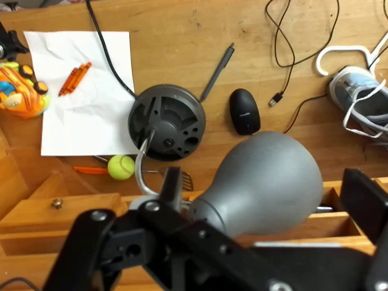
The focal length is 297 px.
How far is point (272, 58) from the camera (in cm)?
61.6
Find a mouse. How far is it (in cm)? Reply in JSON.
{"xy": [245, 112], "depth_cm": 63.9}
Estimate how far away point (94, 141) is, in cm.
69.6
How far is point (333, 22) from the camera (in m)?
0.581
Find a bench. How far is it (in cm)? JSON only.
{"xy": [181, 27], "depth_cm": 59.1}
